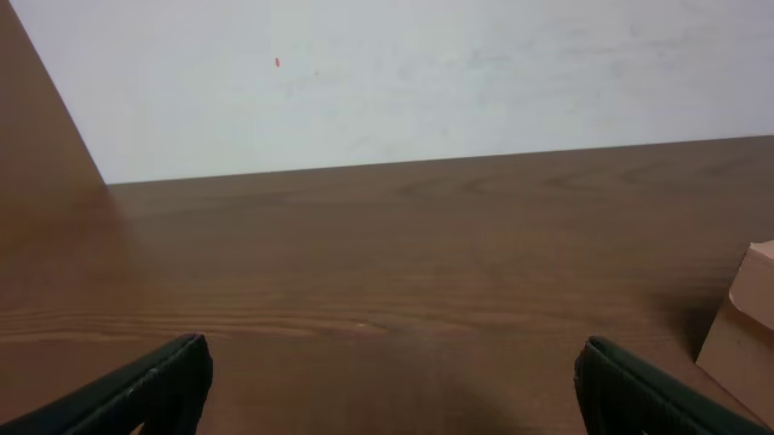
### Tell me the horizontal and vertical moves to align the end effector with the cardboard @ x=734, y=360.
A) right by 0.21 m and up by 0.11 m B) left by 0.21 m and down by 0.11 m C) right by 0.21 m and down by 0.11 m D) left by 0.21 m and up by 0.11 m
C

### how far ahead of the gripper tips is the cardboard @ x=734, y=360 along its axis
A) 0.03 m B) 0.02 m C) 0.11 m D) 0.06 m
C

